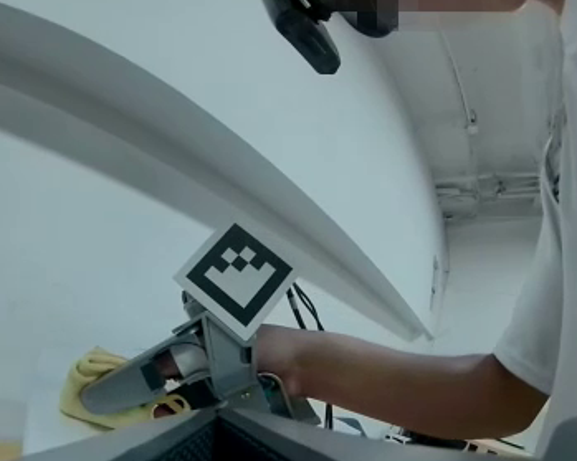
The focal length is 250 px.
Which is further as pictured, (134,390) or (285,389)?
(285,389)

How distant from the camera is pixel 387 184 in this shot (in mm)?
1382

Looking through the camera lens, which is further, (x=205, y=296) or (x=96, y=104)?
(x=96, y=104)

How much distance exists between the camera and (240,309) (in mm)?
147

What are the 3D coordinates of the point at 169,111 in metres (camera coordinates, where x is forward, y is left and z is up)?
(0.490, 0.235, 0.268)

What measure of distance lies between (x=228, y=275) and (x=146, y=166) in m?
0.51

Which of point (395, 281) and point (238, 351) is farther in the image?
point (395, 281)

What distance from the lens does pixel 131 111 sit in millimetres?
486

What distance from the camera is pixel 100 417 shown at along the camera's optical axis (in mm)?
117

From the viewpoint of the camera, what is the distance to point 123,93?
1.423 feet

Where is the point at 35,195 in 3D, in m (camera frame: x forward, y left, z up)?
(0.328, 0.465, 0.100)

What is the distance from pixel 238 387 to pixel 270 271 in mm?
79

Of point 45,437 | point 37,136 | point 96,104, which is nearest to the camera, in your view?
point 45,437

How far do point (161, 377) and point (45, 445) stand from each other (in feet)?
0.34

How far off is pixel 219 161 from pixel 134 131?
8.77 inches

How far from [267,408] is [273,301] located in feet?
0.27

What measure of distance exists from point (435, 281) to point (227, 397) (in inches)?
123.23

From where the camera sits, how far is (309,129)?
79.5cm

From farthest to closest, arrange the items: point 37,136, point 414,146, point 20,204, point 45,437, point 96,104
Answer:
point 414,146, point 96,104, point 37,136, point 20,204, point 45,437

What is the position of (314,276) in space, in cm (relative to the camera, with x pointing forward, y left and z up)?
(103.4, -11.1, -18.5)

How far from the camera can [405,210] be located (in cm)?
167.1

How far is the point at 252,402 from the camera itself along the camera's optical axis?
146 millimetres

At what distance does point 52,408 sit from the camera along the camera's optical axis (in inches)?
4.42
